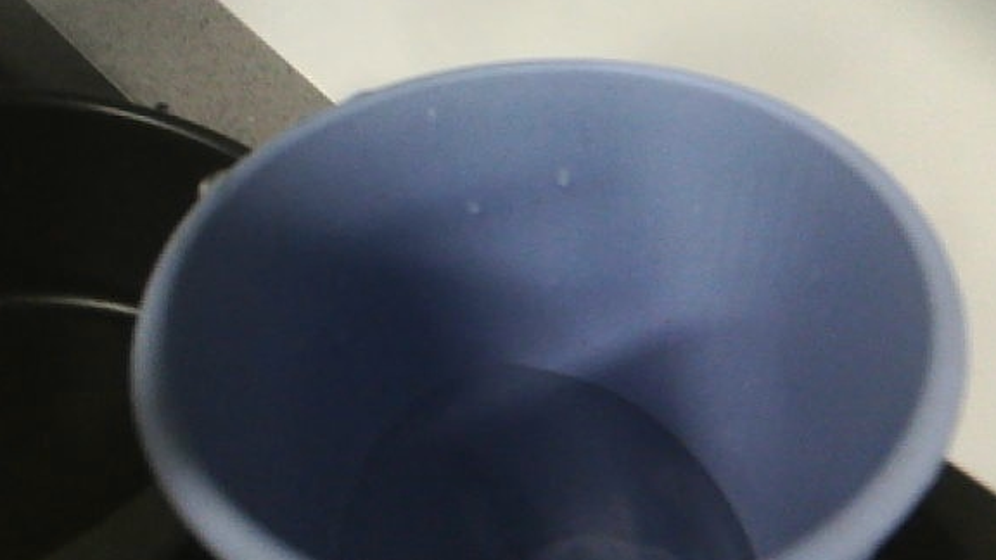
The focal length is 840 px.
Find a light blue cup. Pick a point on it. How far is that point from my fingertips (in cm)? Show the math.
Where the fingertips would meet: pixel (559, 451), depth ~ 11.7 cm
Light blue cup: pixel (566, 260), depth ~ 13.8 cm
Ahead = object depth - fingertip depth = 13.8 - 11.7 = 2.1 cm
Right of the fingertips ~ 0.1 cm
Down from the fingertips ~ -2.6 cm
Total distance = sqrt(ahead**2 + right**2 + down**2) = sqrt(2.1**2 + 0.1**2 + (-2.6)**2) = 3.3 cm
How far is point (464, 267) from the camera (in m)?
0.13
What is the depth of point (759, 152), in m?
0.12
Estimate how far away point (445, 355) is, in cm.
13.4
